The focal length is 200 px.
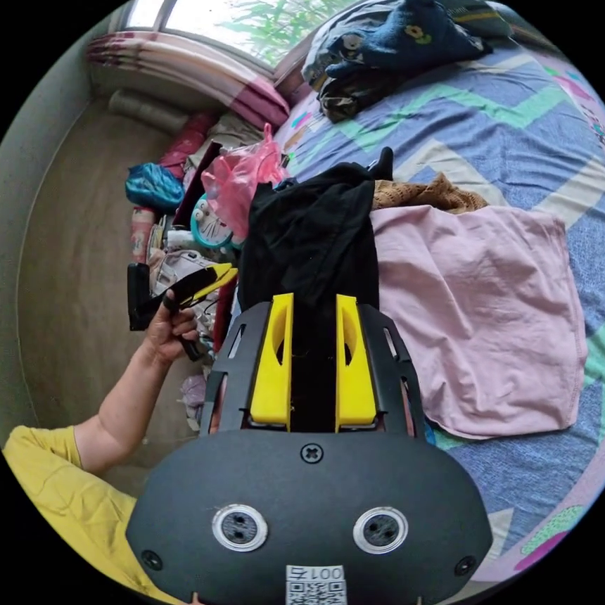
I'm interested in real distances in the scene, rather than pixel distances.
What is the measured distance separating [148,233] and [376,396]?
1583 millimetres

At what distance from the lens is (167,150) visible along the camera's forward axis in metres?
1.082

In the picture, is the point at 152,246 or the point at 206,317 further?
the point at 152,246

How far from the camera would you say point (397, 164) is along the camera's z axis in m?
0.263

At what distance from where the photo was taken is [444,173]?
199 mm

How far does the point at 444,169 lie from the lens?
0.199 m

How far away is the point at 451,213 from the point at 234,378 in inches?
9.84

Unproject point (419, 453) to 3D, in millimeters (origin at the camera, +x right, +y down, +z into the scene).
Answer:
(33, 44, 41)

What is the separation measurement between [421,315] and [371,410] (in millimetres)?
127

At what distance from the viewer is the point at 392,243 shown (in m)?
0.154

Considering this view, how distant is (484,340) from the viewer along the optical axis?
13.7cm

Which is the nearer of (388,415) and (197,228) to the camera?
(388,415)

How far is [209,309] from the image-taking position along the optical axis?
2.412 feet

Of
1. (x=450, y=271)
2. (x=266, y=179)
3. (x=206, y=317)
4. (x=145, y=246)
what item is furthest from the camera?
(x=145, y=246)

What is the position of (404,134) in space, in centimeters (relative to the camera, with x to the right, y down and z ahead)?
(18.6, -31.1, 25.5)

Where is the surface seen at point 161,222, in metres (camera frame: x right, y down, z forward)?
(-0.999, -0.556, 1.129)

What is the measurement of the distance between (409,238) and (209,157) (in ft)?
3.247

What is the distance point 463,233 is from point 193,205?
0.975 metres

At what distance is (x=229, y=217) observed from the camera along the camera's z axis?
0.630 metres

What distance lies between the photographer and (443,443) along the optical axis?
13.5 cm

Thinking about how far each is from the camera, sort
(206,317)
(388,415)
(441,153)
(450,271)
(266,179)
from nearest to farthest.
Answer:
(388,415), (450,271), (441,153), (266,179), (206,317)

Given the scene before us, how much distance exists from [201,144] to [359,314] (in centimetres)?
177.6

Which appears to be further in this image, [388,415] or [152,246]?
[152,246]
